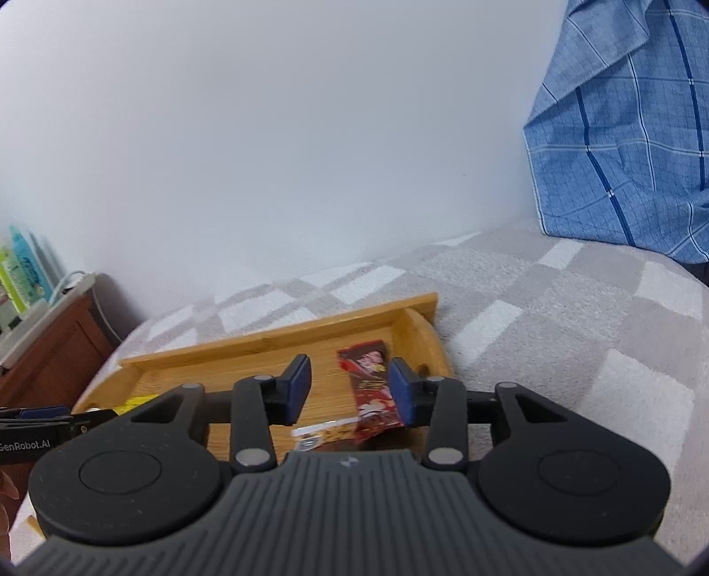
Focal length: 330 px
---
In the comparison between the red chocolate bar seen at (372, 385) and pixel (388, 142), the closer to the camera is the red chocolate bar seen at (372, 385).
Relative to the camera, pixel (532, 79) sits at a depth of 35.5 centimetres.
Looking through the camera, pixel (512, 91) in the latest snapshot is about 37.0 centimetres away.
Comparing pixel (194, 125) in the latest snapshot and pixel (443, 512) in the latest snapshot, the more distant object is pixel (194, 125) in the latest snapshot.
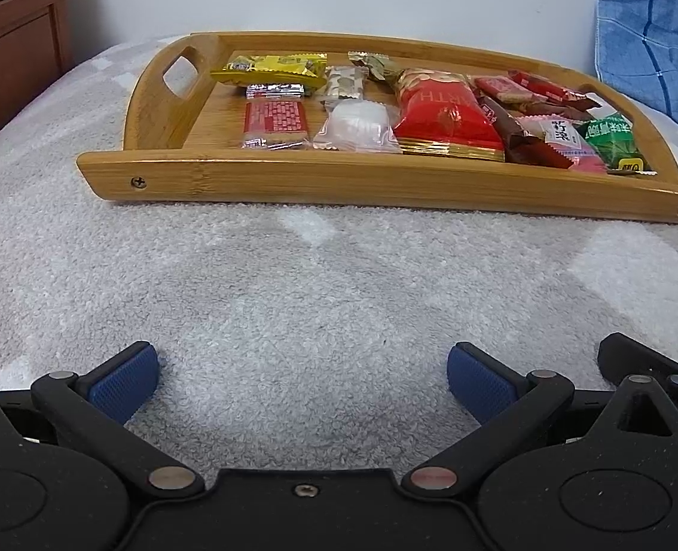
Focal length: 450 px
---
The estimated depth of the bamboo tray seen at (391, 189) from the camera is 20.7 centimetres.
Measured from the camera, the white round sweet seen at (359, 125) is 22.5 centimetres away.
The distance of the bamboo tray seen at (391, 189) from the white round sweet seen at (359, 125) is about 4.5 centimetres.
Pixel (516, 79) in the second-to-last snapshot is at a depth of 35.9 centimetres.
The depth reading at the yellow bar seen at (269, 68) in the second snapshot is 26.9 centimetres.
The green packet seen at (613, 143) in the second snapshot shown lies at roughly 23.9 centimetres from the camera.
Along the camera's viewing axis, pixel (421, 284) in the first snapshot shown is 35.4 centimetres out.
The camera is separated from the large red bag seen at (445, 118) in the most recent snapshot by 22.2 centimetres.
